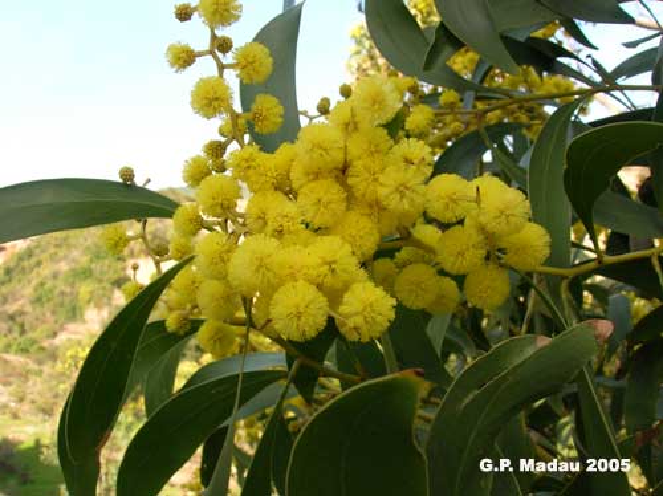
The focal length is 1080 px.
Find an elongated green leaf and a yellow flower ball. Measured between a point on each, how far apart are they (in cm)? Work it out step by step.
Elongated green leaf: at (552, 183), depth ≈ 24.3 cm
Yellow flower ball: at (253, 265), depth ≈ 18.5 cm
Gap in the image plane ≈ 6.6 cm
Depth gap = 24.3 - 18.5 = 5.8 cm
Straight-line distance = √(gap in the image plane² + depth gap²) = √(6.6² + 5.8²) = 8.8 cm
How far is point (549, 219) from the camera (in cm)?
24.1
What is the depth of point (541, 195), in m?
0.241
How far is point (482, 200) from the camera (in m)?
0.199
